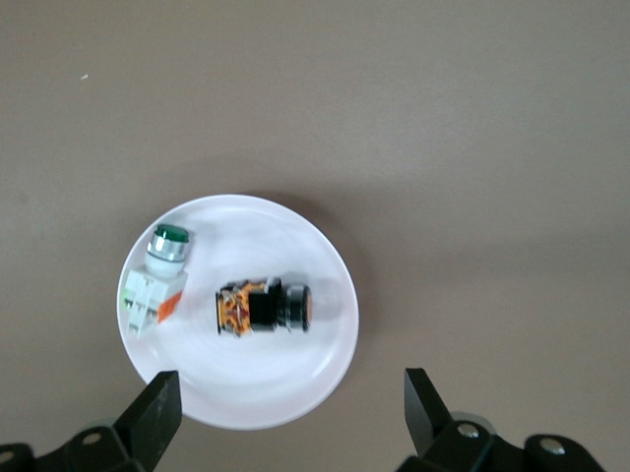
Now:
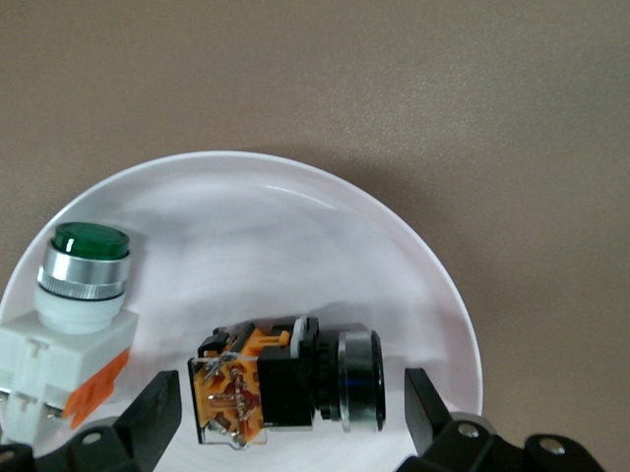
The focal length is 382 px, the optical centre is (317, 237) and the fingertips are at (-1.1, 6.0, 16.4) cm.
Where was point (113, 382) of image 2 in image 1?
[174, 306]
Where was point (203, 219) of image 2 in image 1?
[225, 225]
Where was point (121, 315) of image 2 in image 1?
[181, 272]
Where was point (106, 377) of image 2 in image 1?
[172, 302]
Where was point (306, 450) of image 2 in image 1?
[271, 344]
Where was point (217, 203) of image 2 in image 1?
[232, 218]
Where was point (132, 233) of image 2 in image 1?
[189, 231]
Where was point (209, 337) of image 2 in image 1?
[225, 285]
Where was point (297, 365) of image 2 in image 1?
[267, 296]
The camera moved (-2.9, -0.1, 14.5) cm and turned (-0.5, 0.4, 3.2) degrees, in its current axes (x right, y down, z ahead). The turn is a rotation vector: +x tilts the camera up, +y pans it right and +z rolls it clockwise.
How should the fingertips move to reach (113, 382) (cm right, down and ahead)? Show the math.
In image 1: (174, 306)
Lens distortion: small
Corrected for the turn = (174, 306) rotated by (0.5, -0.4, -3.2) degrees = (175, 311)
Disparity in y = 311 - 382 = -71 px
Pixels from centre = 311 - 237 = 74 px
Depth = (focal length · move down - pixels from centre · move ahead) / disparity = (382 · (-0.1) - 74 · 14.5) / (-71) = (-38.2 - 1073) / (-71) = -1111.2 / (-71) = 15.7 cm
Right of the camera = (x - centre x) · depth / focal length = (113 - 317) · 15.7 / 382 = -8.4 cm
Down from the camera = (y - centre y) · depth / focal length = (382 - 237) · 15.7 / 382 = 6.0 cm
From the fingertips = (right, down, depth) - fingertips = (-8.4, 6.0, 15.7) - (-1.1, 6.0, 16.4) = (-7.3, 0.0, -0.7) cm
If I closed now, would that point be between the fingertips? no
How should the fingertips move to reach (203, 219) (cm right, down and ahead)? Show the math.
In image 1: (225, 225)
Lens distortion: small
Corrected for the turn = (225, 225) rotated by (0.5, -0.4, -3.2) degrees = (222, 227)
Disparity in x = 222 - 203 = 19 px
Pixels from centre = 222 - 317 = -95 px
Depth = (focal length · move right - pixels from centre · move ahead) / disparity = (382 · (-2.9) - (-95) · 14.5) / 19 = (-1107.8 - (-1377.5)) / 19 = 269.7 / 19 = 14.2 cm
Right of the camera = (x - centre x) · depth / focal length = (203 - 317) · 14.2 / 382 = -4.2 cm
Down from the camera = (y - centre y) · depth / focal length = (219 - 237) · 14.2 / 382 = -0.7 cm
From the fingertips = (right, down, depth) - fingertips = (-4.2, -0.7, 14.2) - (-1.1, 6.0, 16.4) = (-3.1, -6.7, -2.2) cm
If I closed now, would that point be between the fingertips? no
